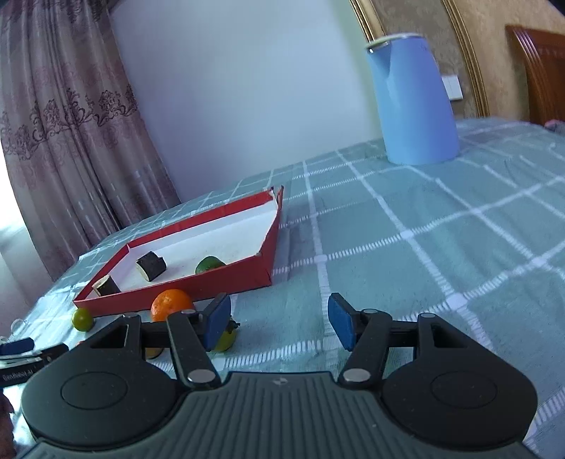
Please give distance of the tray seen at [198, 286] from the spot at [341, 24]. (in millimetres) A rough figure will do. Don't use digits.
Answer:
One thousand one hundred eleven millimetres.
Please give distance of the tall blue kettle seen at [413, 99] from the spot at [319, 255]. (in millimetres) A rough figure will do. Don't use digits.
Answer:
Three hundred eleven millimetres.
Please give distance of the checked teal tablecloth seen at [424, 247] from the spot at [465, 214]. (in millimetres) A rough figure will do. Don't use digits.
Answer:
Seventy-five millimetres.
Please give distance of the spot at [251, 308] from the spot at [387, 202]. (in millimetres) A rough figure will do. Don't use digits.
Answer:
Two hundred twelve millimetres.
